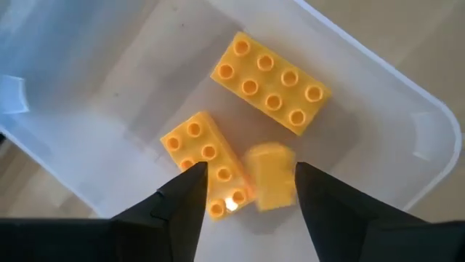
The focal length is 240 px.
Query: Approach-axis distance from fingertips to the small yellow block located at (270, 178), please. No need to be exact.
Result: Moving straight along its axis, the tool tip reaches the level of the small yellow block located at (270, 178) after 0.01 m.
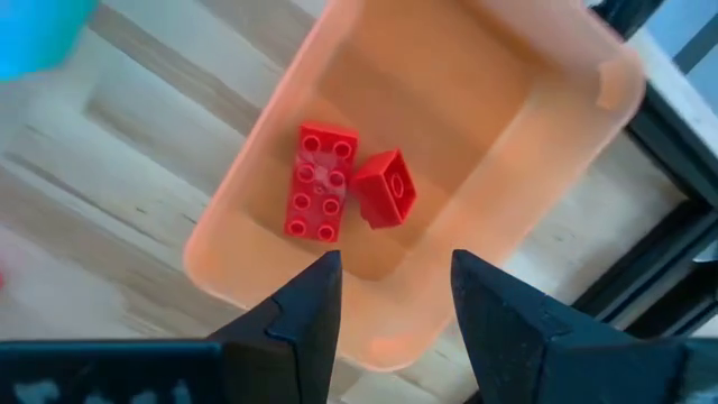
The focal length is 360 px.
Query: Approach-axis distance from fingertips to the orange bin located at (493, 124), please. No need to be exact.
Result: Moving straight along its axis, the tool tip reaches the level of the orange bin located at (493, 124) after 0.12 m.
